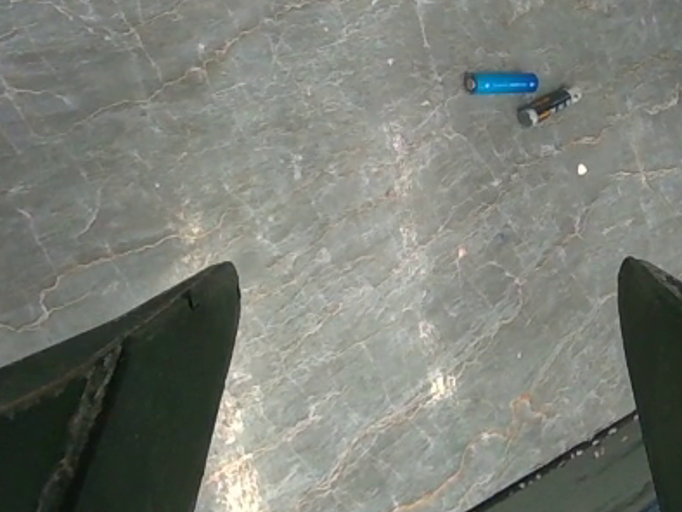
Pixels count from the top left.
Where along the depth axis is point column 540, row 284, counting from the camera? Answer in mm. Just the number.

354

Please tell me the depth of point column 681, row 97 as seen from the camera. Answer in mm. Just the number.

411

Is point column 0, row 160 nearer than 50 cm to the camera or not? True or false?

True.

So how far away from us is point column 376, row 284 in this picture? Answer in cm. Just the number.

30.3

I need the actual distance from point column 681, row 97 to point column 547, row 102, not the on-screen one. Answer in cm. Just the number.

13.6

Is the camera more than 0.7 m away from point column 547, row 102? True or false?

False.

